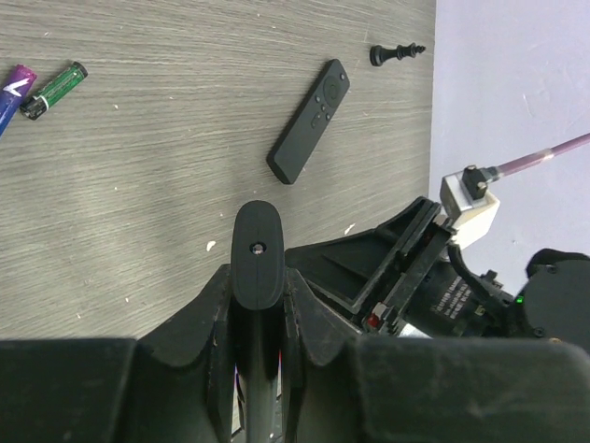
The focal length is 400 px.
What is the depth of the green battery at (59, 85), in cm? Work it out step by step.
Real size ≈ 4.4 cm
Edges: (24, 114), (83, 67)
Size in the image = √((83 - 24)² + (114 - 67)²) = 75 px
Depth = focal length × real size / size in the image = 400 × 4.4 / 75 = 23.5 cm
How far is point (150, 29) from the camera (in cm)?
27.3
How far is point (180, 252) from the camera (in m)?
0.32
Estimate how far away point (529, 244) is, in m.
0.66
